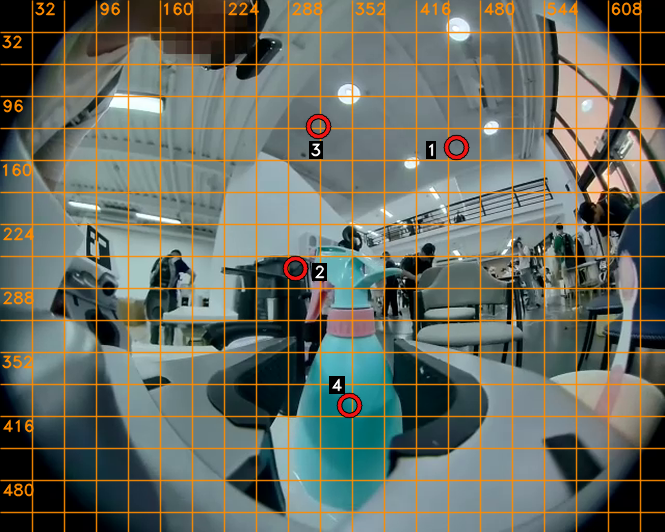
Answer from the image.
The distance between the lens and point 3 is 3.9 m.
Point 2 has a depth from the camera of 1.6 m.
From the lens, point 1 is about 4.1 m away.
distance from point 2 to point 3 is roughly 4.9 m
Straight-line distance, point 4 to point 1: 7.2 m.
